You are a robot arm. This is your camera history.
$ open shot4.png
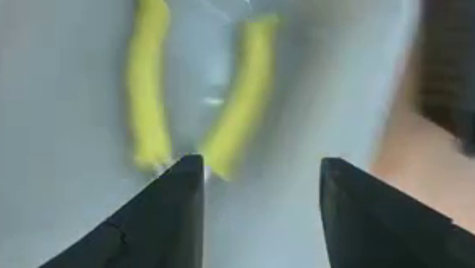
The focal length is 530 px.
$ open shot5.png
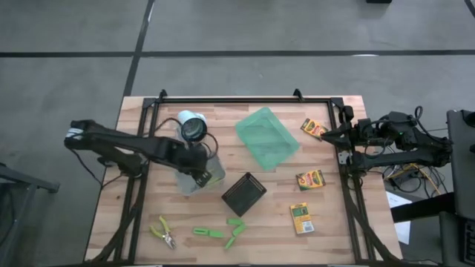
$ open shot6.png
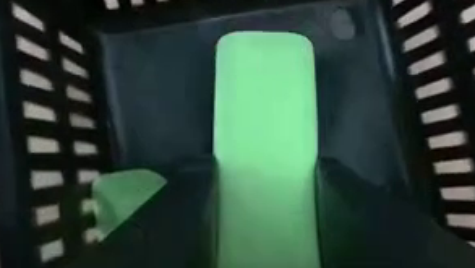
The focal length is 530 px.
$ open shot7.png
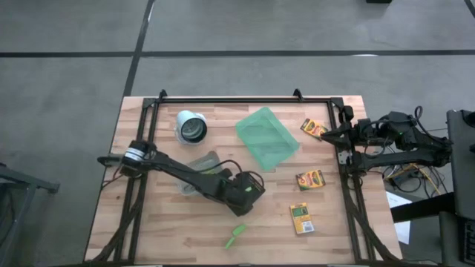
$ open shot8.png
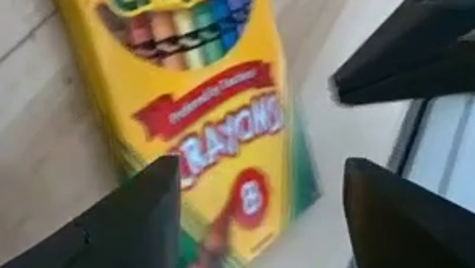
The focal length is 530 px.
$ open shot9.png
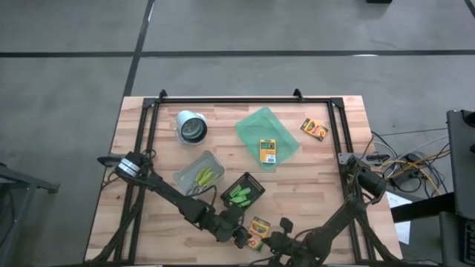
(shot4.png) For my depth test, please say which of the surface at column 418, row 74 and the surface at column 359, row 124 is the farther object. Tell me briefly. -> My answer is the surface at column 418, row 74.
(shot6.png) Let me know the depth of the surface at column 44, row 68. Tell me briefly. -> Its depth is about 113 mm.
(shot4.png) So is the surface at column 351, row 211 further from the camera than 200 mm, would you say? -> no
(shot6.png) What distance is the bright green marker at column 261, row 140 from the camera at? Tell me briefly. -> About 104 mm.
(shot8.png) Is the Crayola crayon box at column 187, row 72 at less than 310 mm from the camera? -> yes
